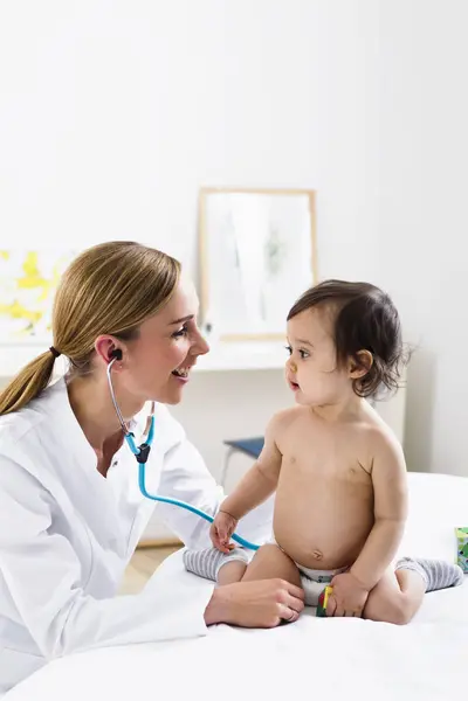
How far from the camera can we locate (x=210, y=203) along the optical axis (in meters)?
3.66

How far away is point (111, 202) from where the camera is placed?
355 centimetres

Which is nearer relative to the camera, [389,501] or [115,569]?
[389,501]

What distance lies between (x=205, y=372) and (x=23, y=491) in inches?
93.8

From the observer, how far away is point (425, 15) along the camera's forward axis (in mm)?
3541

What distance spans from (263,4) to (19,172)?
1.23m

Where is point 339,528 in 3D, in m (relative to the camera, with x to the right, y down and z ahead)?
(0.16, 0.27, 1.37)

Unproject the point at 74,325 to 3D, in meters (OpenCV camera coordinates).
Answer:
(-0.26, -0.04, 1.49)

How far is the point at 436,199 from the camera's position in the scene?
11.5 feet

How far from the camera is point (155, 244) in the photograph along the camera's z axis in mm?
3652

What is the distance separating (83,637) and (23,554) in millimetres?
151

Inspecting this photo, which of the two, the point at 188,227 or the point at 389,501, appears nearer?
the point at 389,501

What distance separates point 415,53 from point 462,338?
118 cm

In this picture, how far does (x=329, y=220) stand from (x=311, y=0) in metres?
0.92

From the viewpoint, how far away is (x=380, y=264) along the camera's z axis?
3941 mm

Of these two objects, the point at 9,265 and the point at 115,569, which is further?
the point at 9,265

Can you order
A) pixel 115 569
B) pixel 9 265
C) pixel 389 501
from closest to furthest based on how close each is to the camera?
pixel 389 501
pixel 115 569
pixel 9 265

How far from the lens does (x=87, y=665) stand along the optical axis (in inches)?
43.8

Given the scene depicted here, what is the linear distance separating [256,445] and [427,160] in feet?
4.29

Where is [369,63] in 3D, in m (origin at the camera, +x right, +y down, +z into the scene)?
(0.58, -1.23, 3.89)

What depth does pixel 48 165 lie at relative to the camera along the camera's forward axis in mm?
3473

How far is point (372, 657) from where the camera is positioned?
1120mm

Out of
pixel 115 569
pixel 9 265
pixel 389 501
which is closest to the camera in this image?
pixel 389 501
